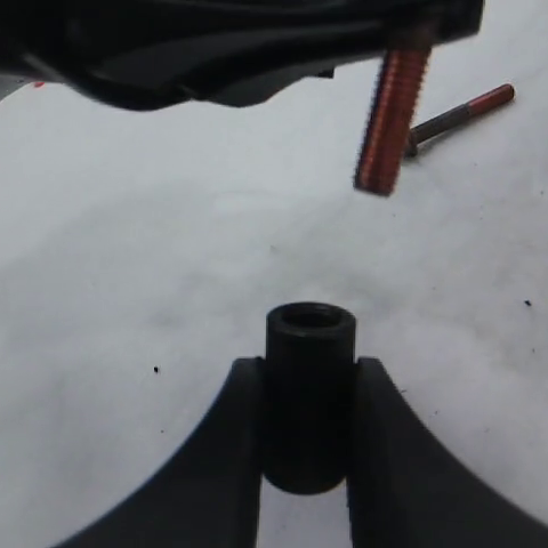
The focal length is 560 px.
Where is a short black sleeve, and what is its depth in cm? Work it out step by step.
Location: (311, 344)
Endpoints: (305, 493), (310, 303)
Span in the image = sqrt((310 - 305)**2 + (493 - 303)**2) = 190 px
True span ~ 3.7 cm
Distance = focal length * true span / span in the image = 560 * 3.7 / 190 = 10.9 cm
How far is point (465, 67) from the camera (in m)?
0.36
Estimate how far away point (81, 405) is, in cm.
29.0
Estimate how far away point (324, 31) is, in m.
0.11
